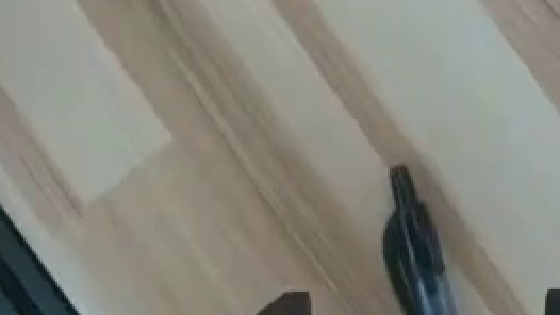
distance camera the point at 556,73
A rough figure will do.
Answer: The distance between the lens and the point at 556,73 is 17 cm.
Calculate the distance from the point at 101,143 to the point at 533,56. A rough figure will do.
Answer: The distance of the point at 101,143 from the point at 533,56 is about 12 cm.
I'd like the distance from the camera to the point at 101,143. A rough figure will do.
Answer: The camera depth at the point at 101,143 is 20 cm.
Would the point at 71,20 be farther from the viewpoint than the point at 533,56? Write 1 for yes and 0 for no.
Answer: 1
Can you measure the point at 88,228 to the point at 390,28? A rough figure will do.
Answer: The distance from the point at 88,228 to the point at 390,28 is 10 cm.
